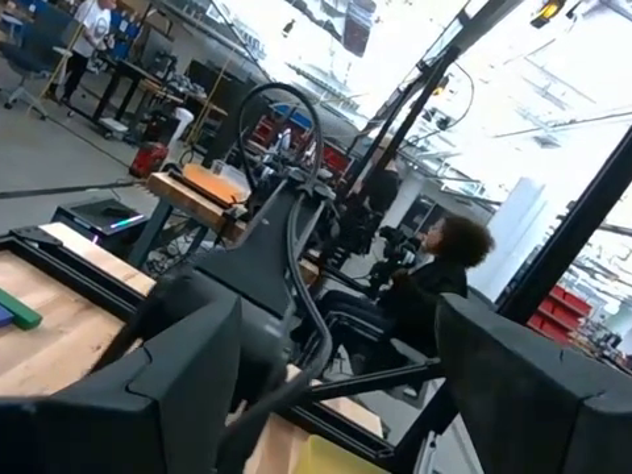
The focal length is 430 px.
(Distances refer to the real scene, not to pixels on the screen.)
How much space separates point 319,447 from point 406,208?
181.14 inches

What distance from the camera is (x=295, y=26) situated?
496.8 cm

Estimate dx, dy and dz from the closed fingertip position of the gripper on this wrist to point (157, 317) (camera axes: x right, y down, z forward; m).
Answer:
(-0.083, 0.019, 0.092)

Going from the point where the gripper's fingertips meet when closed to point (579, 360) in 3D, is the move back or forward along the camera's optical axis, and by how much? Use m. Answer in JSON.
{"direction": "back", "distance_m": 0.037}

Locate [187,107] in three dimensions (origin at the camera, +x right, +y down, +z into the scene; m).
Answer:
(-1.557, -1.567, 5.121)

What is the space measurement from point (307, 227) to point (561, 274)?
466 millimetres

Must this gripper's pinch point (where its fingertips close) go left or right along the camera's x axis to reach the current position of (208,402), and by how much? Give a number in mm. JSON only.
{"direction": "left", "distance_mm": 27}

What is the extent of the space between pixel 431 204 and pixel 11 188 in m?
4.02

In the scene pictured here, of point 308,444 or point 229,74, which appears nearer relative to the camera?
point 308,444

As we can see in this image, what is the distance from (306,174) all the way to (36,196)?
3.11 meters

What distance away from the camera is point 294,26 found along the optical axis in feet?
16.30

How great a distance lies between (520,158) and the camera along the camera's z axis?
4758 millimetres

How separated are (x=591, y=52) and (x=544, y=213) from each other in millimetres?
1896

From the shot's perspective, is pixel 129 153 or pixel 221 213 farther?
pixel 129 153

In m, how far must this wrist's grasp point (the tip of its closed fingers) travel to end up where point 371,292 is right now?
1.79

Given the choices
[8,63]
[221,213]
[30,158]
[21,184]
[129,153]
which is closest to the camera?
[221,213]

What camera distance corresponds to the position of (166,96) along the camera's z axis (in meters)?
5.08

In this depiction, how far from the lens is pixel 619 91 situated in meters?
3.33

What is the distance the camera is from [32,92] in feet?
14.10

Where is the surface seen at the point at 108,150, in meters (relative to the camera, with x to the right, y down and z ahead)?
(-2.269, -0.941, 4.588)

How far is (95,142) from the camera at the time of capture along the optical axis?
460.9 cm

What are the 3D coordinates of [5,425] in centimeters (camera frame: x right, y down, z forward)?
(-2.5, 1.6, 3.4)

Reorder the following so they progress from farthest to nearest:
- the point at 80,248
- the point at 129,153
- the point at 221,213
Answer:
the point at 129,153 → the point at 221,213 → the point at 80,248

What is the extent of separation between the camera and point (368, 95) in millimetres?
5006

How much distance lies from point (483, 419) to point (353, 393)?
624mm

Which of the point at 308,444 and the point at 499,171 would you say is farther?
the point at 499,171

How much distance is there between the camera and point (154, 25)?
4915mm
